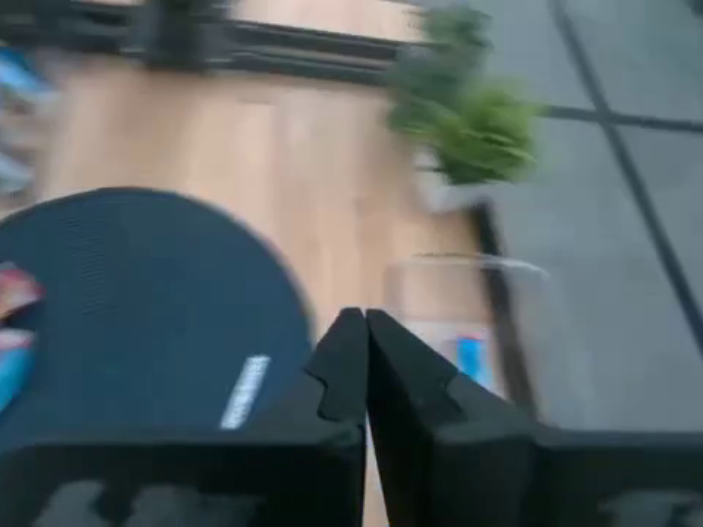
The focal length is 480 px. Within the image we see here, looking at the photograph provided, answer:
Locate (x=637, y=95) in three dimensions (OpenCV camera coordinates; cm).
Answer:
(135.9, -80.0, 234.1)

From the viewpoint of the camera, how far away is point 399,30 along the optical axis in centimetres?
70.8

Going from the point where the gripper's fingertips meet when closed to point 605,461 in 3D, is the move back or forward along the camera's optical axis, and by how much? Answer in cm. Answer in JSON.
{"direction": "back", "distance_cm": 7.5}

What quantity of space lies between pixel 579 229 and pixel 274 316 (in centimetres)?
166.2

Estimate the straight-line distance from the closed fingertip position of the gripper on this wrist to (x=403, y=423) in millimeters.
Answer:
38

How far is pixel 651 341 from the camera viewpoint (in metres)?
1.658

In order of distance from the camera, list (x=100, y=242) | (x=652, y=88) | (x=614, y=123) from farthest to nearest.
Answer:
(x=652, y=88) > (x=614, y=123) > (x=100, y=242)

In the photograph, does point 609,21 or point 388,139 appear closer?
point 388,139

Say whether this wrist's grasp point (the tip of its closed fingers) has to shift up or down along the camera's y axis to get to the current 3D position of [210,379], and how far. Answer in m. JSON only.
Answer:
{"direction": "down", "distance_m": 0.088}

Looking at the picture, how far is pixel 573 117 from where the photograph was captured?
84.84 inches

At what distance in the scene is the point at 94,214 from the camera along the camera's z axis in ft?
1.530

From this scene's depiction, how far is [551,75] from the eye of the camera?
7.464 feet

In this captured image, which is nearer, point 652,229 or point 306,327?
point 306,327

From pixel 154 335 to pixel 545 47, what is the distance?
8.294ft

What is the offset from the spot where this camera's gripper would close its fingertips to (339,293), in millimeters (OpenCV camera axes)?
(-16, 13, 382)

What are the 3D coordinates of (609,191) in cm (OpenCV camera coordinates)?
(103.4, -29.2, 197.2)

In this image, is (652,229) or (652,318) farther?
(652,229)

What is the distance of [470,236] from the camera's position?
1.864 feet

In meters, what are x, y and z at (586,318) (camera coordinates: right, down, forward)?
(0.782, 0.184, 1.640)

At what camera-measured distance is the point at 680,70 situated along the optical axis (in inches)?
99.27

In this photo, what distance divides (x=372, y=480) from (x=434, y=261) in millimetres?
241

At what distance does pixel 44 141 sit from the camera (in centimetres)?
48.8

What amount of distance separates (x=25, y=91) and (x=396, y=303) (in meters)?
0.469

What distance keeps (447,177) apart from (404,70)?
144mm

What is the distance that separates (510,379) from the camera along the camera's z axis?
47.8cm

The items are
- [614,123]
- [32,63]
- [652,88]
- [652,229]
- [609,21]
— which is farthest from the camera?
[609,21]

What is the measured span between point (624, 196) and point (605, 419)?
94.6 cm
